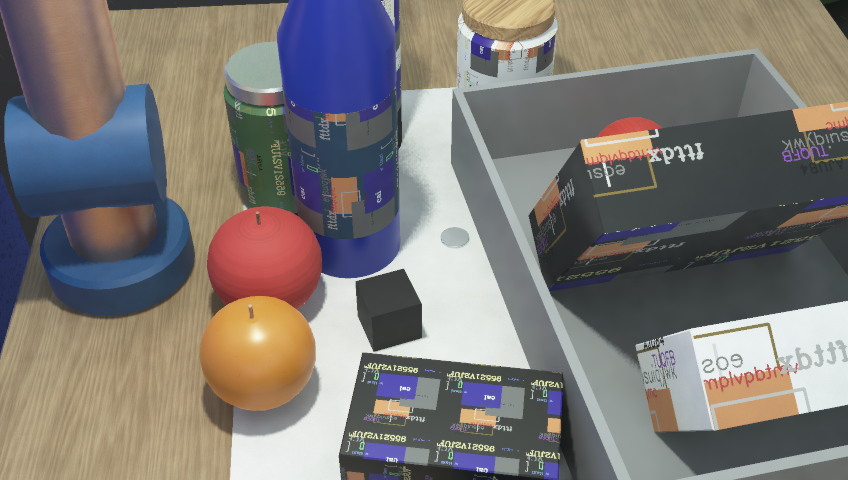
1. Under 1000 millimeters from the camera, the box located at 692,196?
Yes
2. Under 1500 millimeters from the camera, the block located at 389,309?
Yes
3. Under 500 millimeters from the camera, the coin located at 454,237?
No
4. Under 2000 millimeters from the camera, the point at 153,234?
Yes
